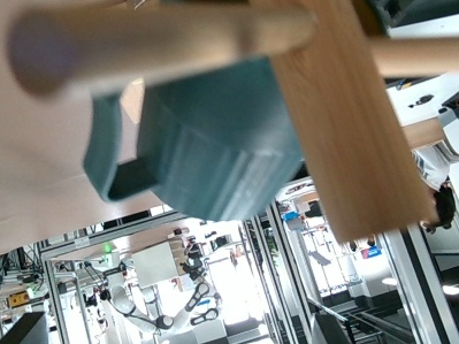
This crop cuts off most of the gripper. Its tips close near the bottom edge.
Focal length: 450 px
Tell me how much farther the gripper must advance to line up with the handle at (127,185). 1.0 inches
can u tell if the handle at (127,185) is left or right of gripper left
